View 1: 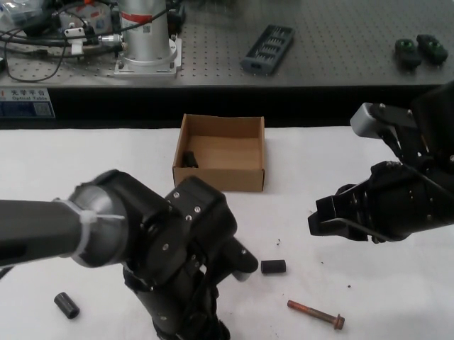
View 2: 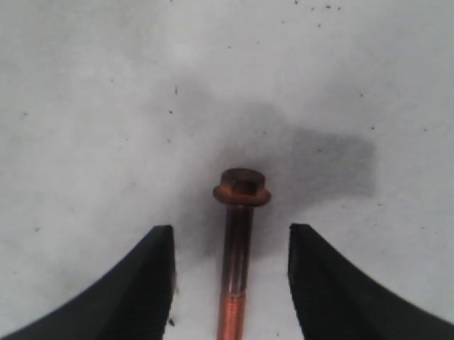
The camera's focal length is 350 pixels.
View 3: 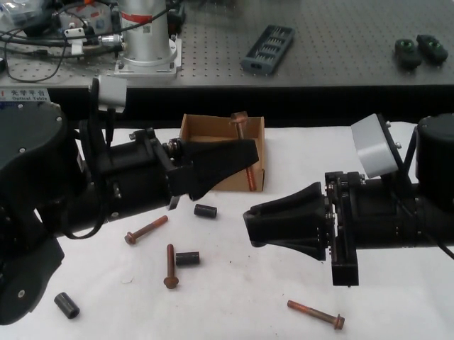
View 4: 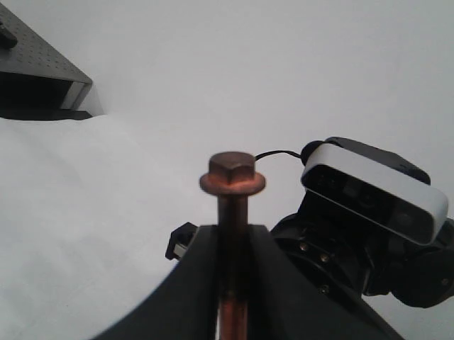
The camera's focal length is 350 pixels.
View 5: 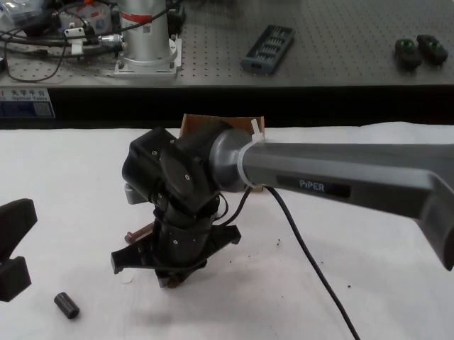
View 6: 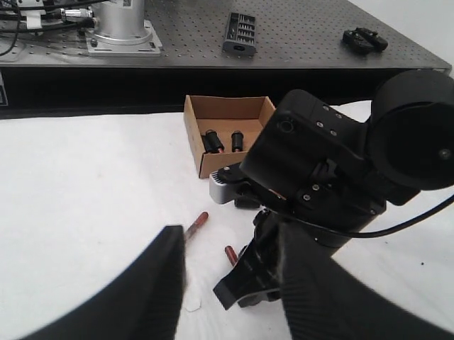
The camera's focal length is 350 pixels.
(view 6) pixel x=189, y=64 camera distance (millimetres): 661
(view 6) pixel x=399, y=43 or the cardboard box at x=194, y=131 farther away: pixel x=399, y=43
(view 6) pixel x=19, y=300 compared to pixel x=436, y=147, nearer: pixel x=436, y=147
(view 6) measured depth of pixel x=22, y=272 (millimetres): 356
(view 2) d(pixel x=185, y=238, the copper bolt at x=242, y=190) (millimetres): 37
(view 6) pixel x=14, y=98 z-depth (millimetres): 589
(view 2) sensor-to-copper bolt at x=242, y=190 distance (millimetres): 133
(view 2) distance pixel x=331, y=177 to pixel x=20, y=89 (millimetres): 131
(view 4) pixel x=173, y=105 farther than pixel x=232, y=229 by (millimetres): 687
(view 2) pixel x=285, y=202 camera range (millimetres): 152
